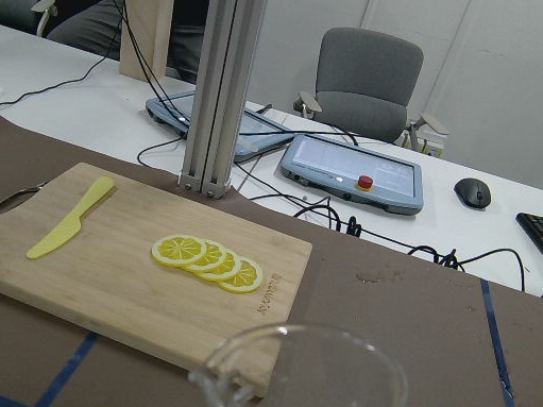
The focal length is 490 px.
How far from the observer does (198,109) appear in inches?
24.36

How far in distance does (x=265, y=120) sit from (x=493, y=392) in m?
0.812

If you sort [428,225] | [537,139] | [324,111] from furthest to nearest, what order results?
[537,139]
[324,111]
[428,225]

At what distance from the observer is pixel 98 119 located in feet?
3.437

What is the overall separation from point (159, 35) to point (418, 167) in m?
0.730

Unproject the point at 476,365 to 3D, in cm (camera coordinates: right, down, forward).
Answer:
(21.8, 17.2, 52.6)

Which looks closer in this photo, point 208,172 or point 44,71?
point 208,172

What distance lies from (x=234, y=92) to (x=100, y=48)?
1.060 metres

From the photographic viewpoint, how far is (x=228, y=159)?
2.111 feet

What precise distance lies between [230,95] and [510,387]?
44.7 cm

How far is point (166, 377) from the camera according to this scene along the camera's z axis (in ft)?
1.371

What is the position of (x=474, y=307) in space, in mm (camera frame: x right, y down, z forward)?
(250, 129, 612)

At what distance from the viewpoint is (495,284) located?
667mm

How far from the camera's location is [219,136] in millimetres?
628

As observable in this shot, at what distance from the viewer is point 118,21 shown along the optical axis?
1.508 meters

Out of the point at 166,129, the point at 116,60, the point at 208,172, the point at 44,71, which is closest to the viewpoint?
the point at 208,172

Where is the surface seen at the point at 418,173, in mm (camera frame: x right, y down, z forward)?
(327, -66, 1115)

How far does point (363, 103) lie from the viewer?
80.62 inches

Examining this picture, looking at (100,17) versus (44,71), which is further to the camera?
(100,17)

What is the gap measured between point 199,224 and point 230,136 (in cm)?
12.1

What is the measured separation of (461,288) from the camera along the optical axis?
2.104 feet

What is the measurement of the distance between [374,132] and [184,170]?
1.517 metres

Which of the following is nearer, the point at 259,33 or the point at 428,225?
the point at 259,33
